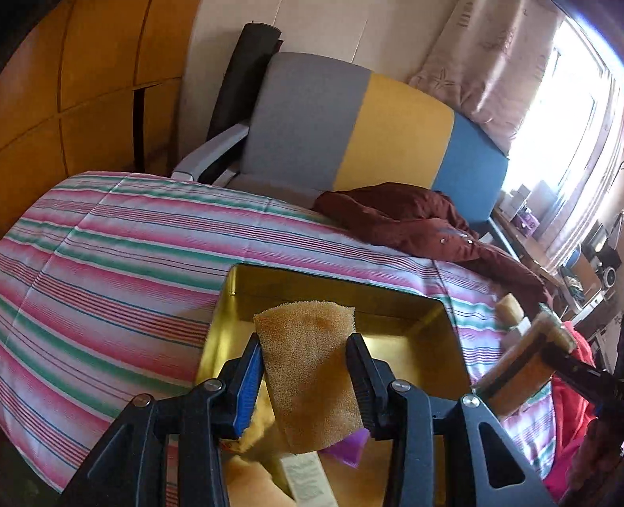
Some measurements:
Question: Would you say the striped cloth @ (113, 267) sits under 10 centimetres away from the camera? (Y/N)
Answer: N.

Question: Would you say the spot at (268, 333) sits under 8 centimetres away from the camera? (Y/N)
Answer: N.

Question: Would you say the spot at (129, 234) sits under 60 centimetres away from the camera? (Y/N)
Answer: Y.

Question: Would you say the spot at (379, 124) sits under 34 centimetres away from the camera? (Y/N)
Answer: N.

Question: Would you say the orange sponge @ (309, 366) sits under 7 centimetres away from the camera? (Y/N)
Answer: N.

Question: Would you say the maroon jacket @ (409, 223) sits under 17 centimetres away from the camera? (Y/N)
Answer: N.

